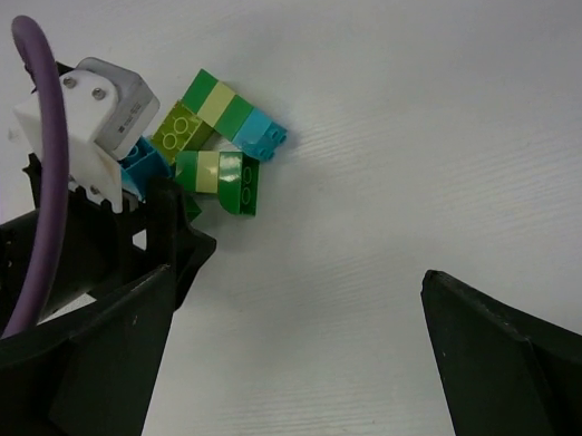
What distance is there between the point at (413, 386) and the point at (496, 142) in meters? 0.179 m.
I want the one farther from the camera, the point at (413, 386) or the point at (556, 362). The point at (413, 386).
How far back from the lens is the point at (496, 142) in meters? 0.295 m.
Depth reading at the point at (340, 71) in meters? 0.333 m.
